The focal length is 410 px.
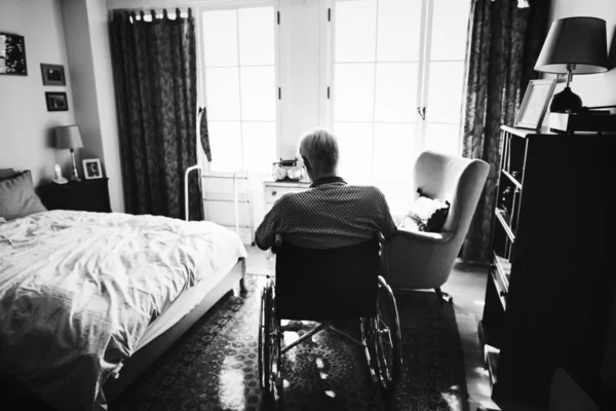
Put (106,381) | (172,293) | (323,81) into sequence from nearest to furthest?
(106,381), (172,293), (323,81)

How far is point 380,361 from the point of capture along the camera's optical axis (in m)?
2.20

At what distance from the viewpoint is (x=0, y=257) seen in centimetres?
235

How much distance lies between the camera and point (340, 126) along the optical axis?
4.12m

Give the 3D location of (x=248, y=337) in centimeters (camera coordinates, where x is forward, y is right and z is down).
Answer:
(261, -37, 83)

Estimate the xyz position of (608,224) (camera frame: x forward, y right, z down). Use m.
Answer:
(1.68, 1.22, 0.08)

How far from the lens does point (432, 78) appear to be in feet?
12.3

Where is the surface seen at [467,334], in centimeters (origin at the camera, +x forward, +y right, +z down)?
(265, 103, 83)

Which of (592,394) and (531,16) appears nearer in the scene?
(592,394)

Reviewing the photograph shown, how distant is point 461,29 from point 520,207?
2.43 meters

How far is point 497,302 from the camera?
2518mm

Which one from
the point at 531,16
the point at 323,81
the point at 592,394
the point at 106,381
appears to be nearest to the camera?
the point at 592,394

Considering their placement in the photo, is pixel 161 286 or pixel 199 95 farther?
pixel 199 95

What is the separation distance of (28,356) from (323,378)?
1.37 meters

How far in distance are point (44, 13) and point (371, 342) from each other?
4208mm

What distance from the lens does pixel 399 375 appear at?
190 centimetres

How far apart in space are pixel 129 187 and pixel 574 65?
4252 mm

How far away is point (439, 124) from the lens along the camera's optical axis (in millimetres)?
3811

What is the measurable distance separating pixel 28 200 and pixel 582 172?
12.6ft

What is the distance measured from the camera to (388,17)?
149 inches

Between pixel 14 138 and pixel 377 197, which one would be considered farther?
pixel 14 138

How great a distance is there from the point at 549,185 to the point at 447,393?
114cm

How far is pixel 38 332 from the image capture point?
67.9 inches
